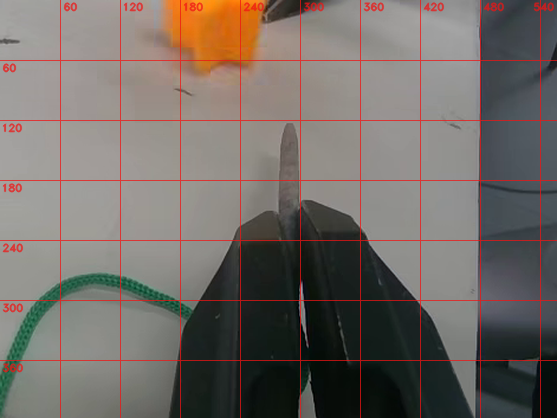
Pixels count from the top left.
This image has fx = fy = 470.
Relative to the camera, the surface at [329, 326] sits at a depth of 6.5cm.
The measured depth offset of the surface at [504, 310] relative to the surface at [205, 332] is 25.4cm.
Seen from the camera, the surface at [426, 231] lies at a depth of 14.6cm.
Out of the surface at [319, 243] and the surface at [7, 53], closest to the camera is the surface at [319, 243].
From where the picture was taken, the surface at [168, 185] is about 13.5cm away.
